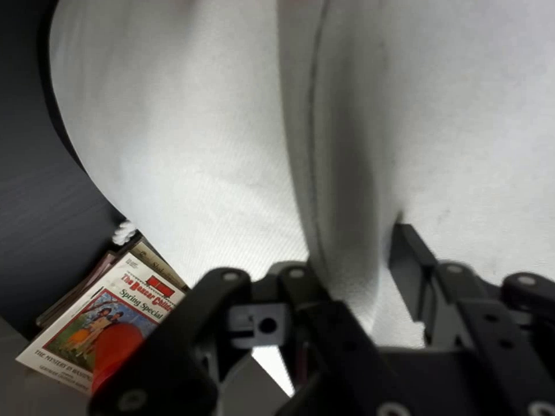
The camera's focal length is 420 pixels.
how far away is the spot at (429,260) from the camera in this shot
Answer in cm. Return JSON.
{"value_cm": 13.1}
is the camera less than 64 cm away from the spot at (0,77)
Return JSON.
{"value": true}
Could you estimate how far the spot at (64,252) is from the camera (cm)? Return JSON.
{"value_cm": 54.2}
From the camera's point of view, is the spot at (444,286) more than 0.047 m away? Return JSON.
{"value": true}
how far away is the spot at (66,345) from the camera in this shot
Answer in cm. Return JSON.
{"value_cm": 54.7}
